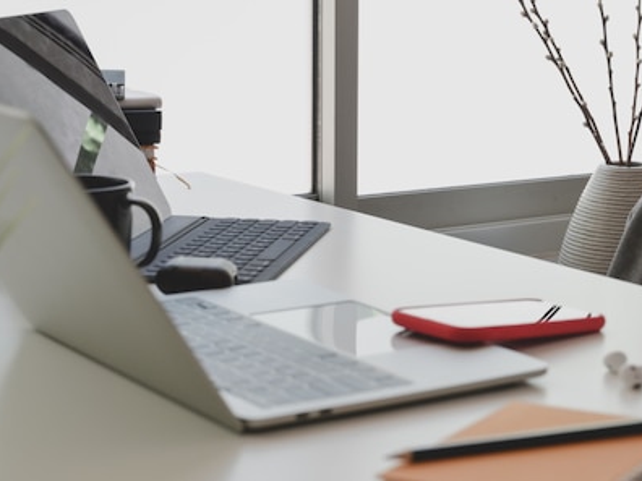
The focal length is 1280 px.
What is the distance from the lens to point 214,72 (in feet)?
8.88

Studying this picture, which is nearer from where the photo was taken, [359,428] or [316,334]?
[359,428]

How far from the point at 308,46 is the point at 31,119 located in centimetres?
220

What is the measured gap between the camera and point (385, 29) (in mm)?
2914

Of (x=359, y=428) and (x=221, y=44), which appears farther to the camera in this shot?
(x=221, y=44)

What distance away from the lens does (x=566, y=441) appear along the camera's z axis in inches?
29.3

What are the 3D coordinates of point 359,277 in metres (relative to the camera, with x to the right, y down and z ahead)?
(0.04, 0.04, 1.25)

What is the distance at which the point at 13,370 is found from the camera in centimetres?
94

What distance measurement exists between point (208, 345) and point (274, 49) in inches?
74.6

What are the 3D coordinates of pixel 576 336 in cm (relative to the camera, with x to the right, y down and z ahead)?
(21, 8, 104)

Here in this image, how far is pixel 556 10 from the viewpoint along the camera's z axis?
3161 millimetres

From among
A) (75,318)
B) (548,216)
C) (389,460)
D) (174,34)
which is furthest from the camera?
(548,216)

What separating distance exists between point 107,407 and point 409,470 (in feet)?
0.77

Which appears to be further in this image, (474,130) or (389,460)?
(474,130)

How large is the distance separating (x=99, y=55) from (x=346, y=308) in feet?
5.13

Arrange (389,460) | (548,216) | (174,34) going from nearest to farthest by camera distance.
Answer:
(389,460) → (174,34) → (548,216)

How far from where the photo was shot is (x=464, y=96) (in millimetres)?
3055

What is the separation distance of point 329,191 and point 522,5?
612 mm

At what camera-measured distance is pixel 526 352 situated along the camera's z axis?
39.2 inches

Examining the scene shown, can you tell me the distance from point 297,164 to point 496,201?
0.55 metres

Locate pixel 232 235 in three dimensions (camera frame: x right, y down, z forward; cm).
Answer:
(-10, -1, 146)

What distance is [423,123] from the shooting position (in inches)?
119

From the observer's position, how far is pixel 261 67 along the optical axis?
2.77 meters
